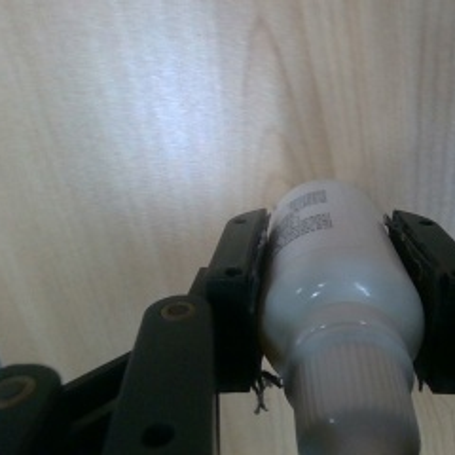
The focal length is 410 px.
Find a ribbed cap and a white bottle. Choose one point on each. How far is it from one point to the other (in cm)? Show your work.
Ribbed cap: pixel (351, 380), depth ≈ 6.0 cm
White bottle: pixel (342, 317), depth ≈ 6.9 cm
Offset in the image plane ≈ 0.7 cm
Depth offset = 6.9 − 6.0 = 0.9 cm
Straight-line distance = √(offset in the image plane² + depth offset²) = √(0.7² + 0.9²) = 1.1 cm
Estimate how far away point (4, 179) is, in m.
0.138
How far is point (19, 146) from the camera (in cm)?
13.3
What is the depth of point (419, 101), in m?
0.125
